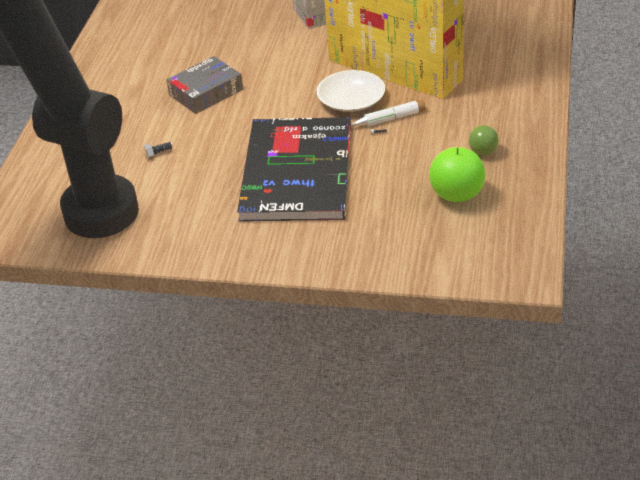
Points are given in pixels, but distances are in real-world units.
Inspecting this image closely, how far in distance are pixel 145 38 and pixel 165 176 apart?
1.168 ft

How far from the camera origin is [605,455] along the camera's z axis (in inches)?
82.08

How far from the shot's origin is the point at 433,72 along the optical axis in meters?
1.67

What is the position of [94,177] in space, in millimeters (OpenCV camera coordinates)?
(-278, -77, 1473)

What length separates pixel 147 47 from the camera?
1.84 m

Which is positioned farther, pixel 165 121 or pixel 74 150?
pixel 165 121

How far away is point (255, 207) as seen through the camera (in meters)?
1.51

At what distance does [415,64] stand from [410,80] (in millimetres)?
31

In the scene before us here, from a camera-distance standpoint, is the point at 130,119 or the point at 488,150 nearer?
the point at 488,150

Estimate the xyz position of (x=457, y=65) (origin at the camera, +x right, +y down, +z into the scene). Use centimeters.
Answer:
(19.4, -24.7, 168.8)

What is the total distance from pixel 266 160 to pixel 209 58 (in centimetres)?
25.2

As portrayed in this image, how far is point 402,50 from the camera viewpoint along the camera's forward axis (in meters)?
1.68

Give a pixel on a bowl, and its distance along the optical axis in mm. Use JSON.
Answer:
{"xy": [350, 90], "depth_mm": 1714}

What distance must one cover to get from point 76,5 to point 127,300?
3.084ft

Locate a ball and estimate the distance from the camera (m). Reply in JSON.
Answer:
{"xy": [483, 140], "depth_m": 1.560}

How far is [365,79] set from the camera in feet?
5.64

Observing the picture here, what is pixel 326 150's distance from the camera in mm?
1593

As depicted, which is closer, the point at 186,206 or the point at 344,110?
the point at 186,206

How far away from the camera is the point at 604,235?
2.51 metres
